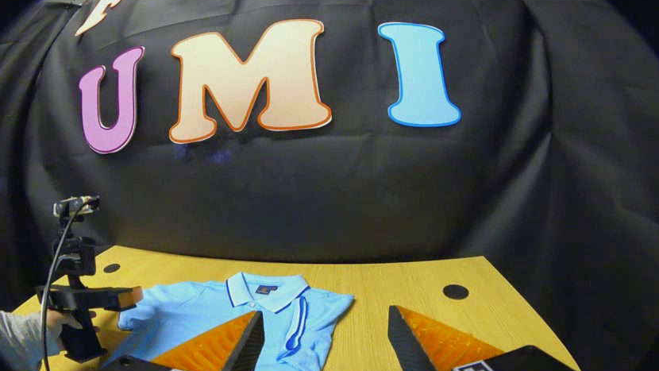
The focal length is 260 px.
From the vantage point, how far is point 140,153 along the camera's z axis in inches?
18.66

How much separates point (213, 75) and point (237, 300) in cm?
52.2

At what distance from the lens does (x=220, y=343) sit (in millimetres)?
89

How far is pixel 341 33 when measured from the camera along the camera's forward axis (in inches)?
18.63

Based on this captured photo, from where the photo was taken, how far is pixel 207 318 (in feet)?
1.121

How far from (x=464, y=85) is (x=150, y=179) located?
0.771m

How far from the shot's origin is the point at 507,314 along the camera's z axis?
0.309 m

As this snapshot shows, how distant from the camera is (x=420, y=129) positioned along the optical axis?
1.647ft

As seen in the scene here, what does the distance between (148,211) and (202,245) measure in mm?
173

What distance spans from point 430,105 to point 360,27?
0.260 m

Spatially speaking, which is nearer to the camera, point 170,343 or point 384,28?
point 170,343

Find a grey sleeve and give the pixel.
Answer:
(5, 330)

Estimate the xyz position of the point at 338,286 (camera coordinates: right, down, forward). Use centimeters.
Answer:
(1.9, 22.8, 46.9)

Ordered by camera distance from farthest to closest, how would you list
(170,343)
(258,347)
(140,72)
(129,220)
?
(129,220) > (140,72) > (170,343) > (258,347)

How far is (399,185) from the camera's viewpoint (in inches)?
20.71

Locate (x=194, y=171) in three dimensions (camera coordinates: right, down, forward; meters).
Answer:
(-0.298, -0.041, 0.502)

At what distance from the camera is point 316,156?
0.512 m

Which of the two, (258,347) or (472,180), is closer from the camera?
(258,347)
